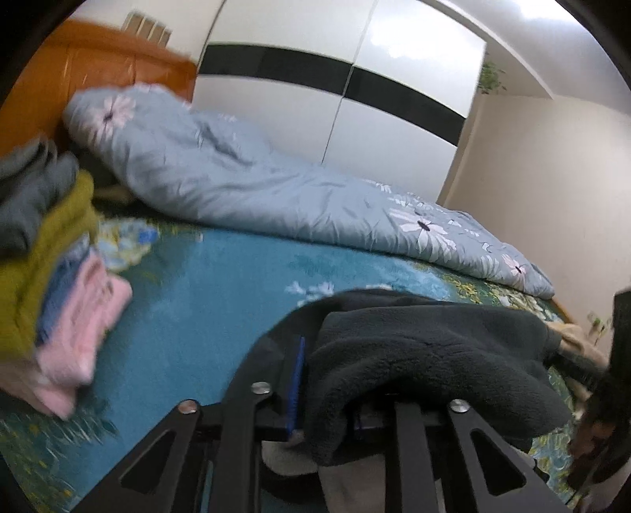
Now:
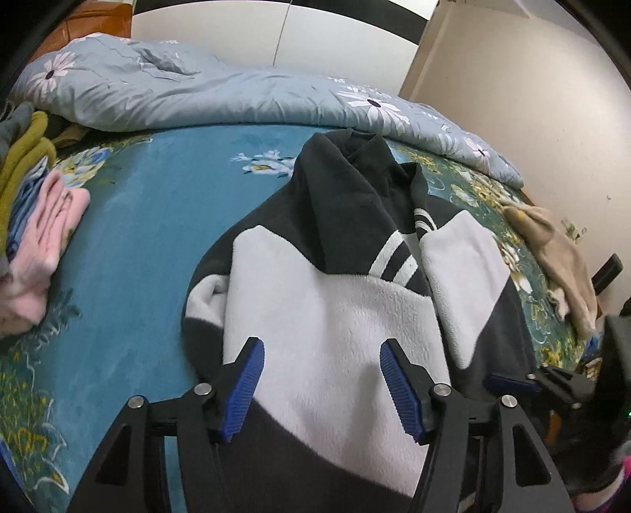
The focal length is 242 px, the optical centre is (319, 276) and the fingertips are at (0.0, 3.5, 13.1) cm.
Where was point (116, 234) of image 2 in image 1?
[160, 352]
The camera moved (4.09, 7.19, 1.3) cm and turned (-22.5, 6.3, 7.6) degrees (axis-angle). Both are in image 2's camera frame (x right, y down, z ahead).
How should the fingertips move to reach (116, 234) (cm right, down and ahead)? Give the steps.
Match in image 1: (160, 352)
Lens distortion: too large to triangulate
Depth by eye ≈ 19.9 cm
Right of the camera ≈ -23.1 cm
Down from the camera ≈ -4.7 cm
Offset = (right, down, depth) - fingertips = (-23.1, -4.7, 19.9) - (0.0, 3.5, 13.1) = (-23.1, -8.2, 6.8) cm
Would closing now pinch that exact spot? no
